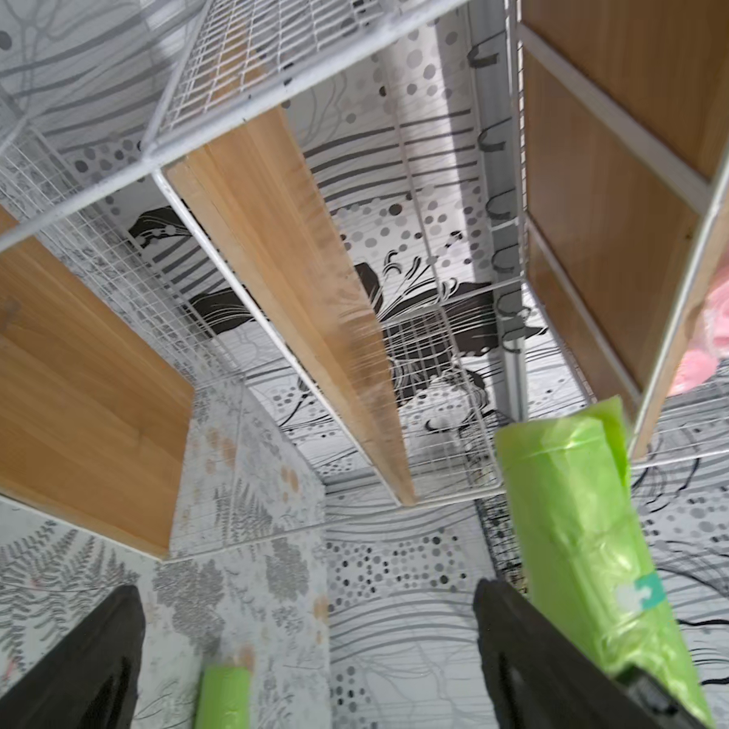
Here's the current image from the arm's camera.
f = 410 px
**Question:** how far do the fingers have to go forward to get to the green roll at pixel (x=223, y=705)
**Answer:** Looks like 15 cm.

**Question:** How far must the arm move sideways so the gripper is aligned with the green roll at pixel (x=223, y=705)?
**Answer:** Close to 8 cm left.

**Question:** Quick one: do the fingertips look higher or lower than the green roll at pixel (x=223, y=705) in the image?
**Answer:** In the image, the fingertips appear higher than the green roll at pixel (x=223, y=705).

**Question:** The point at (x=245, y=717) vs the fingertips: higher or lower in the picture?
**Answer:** In the picture, the point at (x=245, y=717) appears lower than the fingertips.

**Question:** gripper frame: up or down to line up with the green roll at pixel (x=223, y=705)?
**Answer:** Move down.

